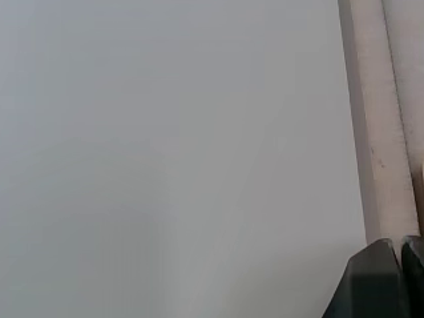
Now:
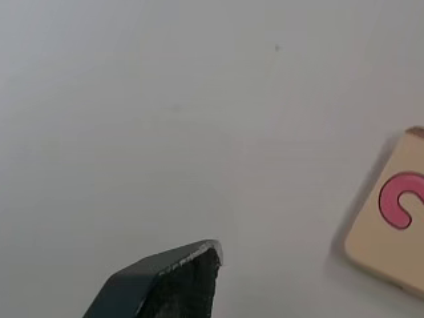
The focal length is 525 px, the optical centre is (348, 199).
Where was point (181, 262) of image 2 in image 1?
on the gripper
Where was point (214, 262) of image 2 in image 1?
on the gripper
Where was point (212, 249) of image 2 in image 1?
on the gripper
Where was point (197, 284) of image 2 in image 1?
on the gripper
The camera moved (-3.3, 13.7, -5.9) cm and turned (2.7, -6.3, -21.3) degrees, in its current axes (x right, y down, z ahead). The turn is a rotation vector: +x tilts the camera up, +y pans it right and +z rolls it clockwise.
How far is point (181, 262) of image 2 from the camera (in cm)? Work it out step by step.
Match in image 1: it moves with the camera, so can't triangulate
Estimated depth ≈ 8.3 cm
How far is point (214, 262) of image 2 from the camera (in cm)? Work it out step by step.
Match in image 1: it moves with the camera, so can't triangulate
Estimated depth ≈ 10.3 cm
